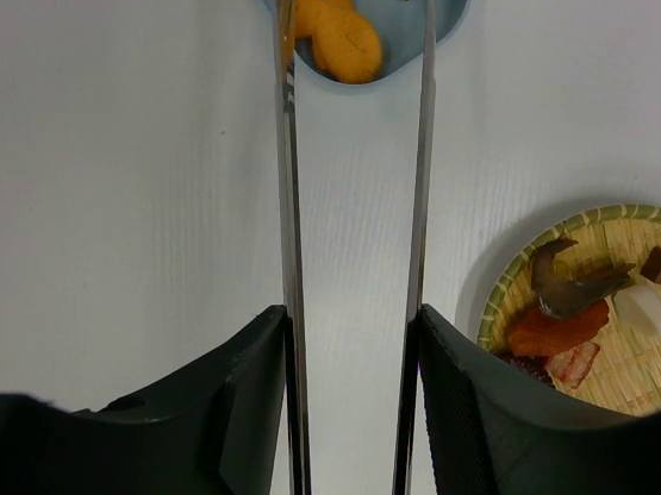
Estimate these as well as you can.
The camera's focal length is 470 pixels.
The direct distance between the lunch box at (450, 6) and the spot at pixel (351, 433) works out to 11.0 inches.
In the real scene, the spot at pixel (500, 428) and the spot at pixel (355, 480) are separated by 11.7 inches, point to point.
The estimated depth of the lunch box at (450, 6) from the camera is 10.4 inches.
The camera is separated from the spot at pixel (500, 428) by 2.5 inches.
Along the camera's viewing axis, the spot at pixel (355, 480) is 12.8 inches out.
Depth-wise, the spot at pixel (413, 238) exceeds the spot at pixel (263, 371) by 7.2 inches.
